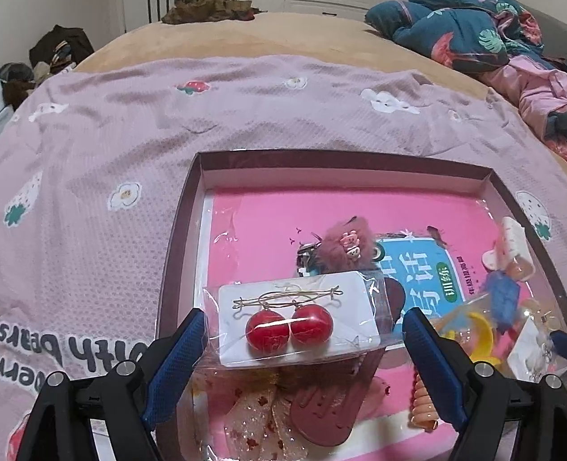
depth of the spot at (175, 187)
(A) 129 mm
(B) 223 mm
=> B
How distant is the spot at (294, 87) from the spot at (405, 114)?
(A) 161 mm
(B) 290 mm
=> A
Hey, which is nearer the camera, the spot at (219, 430) or the spot at (405, 114)?
(A) the spot at (405, 114)
(B) the spot at (219, 430)
=> B
What's the depth to the spot at (225, 122)?
(A) 274 mm
(B) 492 mm
=> A
How far back from the lens is the spot at (444, 143)?
(A) 683 mm
(B) 1016 mm
(C) 458 mm
(D) 308 mm
=> D
Can you tell how far the spot at (294, 87) is from the camera?
(A) 171 mm
(B) 41 mm
(C) 84 mm
(D) 348 mm
=> D
please estimate depth for the spot at (159, 346)
(A) 45 mm
(B) 82 mm
=> B
